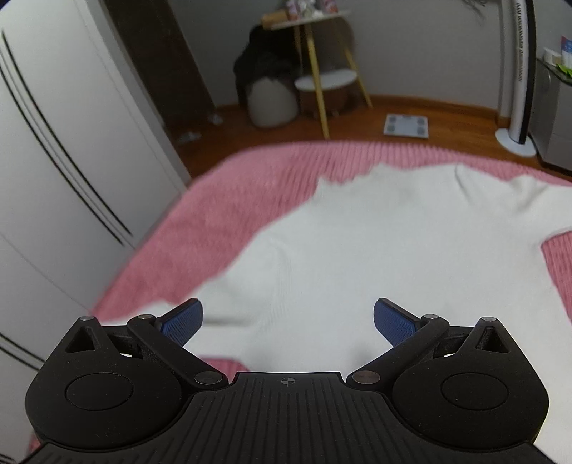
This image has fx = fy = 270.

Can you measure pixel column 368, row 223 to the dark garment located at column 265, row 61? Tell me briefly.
About 146 centimeters apart.
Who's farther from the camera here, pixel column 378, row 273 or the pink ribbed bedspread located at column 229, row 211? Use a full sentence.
The pink ribbed bedspread located at column 229, row 211 is the more distant one.
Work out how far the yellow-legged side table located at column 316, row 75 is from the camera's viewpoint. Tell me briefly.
Approximately 123 centimeters.
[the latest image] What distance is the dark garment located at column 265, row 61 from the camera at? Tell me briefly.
Roughly 136 centimeters.
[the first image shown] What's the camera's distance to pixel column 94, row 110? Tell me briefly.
About 82 centimeters.
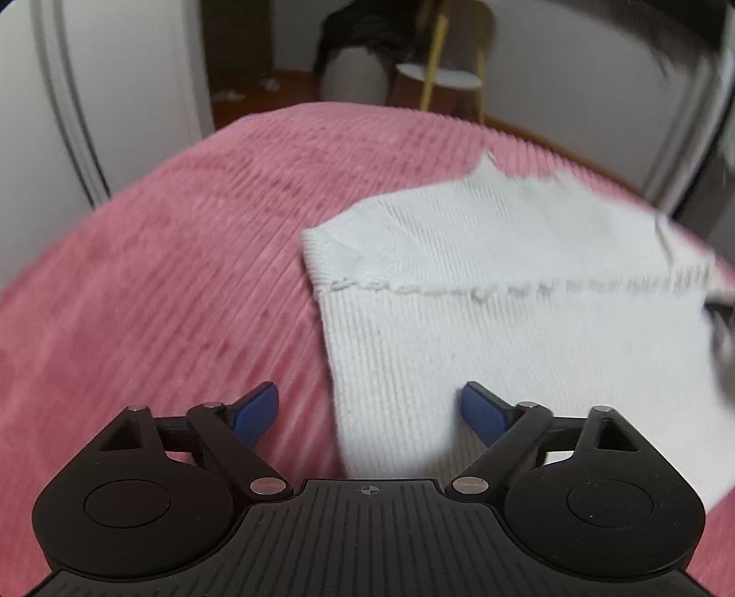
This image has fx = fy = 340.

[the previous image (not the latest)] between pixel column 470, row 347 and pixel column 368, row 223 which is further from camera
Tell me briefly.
It would be pixel column 368, row 223.
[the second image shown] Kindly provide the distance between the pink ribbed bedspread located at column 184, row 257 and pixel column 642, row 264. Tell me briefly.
It comes to 40 centimeters.
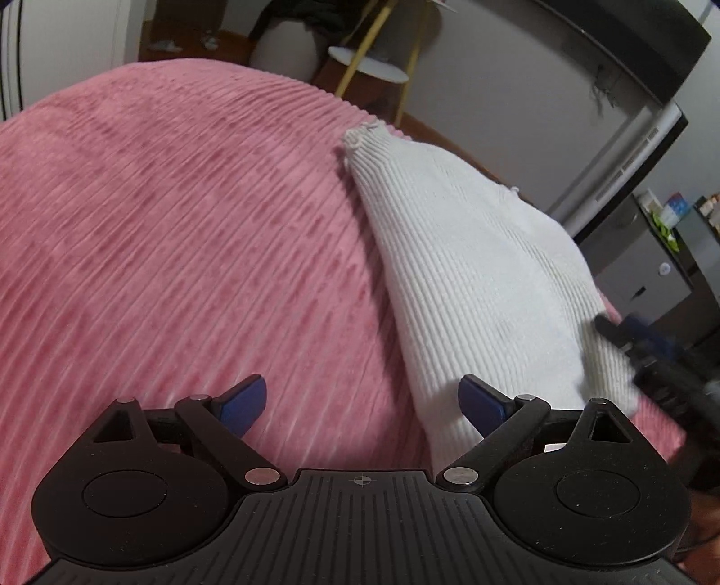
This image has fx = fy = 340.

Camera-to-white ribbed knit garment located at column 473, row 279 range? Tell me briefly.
19 centimeters.
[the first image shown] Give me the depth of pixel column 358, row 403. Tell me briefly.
Depth: 5 centimeters.
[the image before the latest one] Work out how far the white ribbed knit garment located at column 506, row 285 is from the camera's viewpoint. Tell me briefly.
22 centimeters or so.
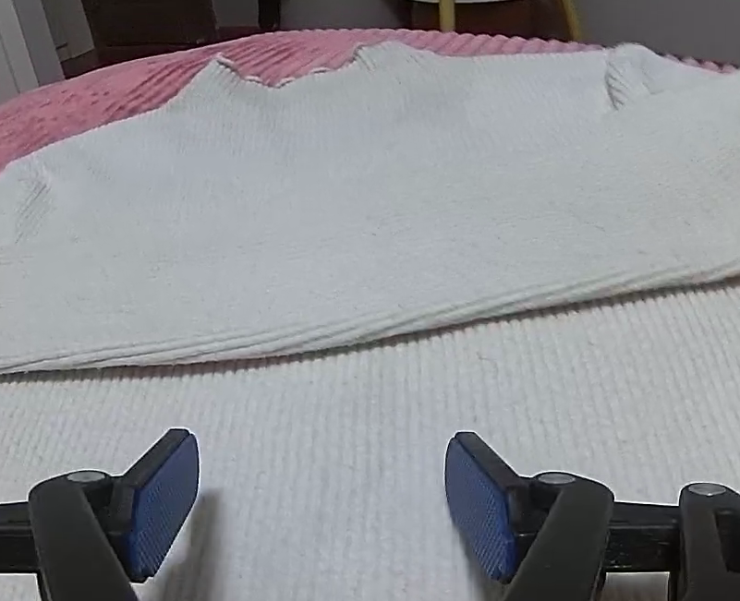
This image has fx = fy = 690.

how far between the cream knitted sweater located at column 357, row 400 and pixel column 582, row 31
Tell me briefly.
roughly 172 centimeters
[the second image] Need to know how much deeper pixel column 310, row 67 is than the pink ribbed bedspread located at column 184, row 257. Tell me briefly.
by 155 centimeters
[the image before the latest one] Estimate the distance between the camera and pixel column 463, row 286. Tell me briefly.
Depth: 19 centimeters.
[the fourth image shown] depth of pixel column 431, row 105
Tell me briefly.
Maybe 33 centimeters.
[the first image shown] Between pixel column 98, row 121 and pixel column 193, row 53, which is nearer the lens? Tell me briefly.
Pixel column 98, row 121 is closer to the camera.
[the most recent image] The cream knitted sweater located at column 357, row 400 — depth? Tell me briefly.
The depth is 19 centimeters.
